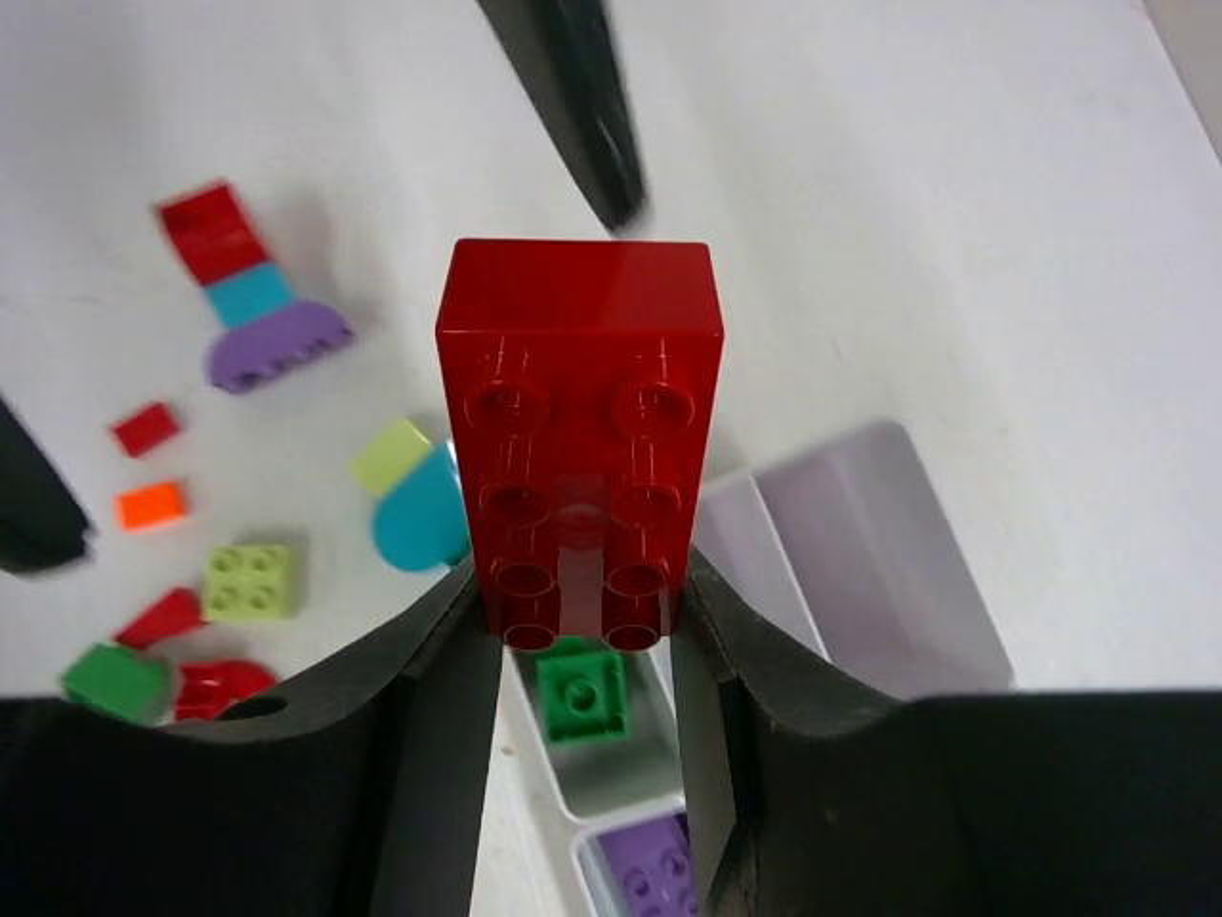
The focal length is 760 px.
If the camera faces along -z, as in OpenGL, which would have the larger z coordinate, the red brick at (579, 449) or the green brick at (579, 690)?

The red brick

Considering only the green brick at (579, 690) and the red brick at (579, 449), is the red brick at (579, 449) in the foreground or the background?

The foreground

